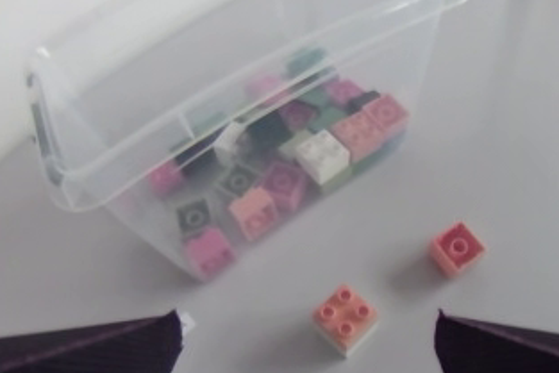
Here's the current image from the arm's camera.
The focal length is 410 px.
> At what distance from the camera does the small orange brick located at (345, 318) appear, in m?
0.254 metres
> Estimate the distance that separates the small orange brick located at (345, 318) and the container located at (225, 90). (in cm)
15.8 centimetres
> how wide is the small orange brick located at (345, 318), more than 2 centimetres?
Yes
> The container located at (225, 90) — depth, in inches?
7.0 inches
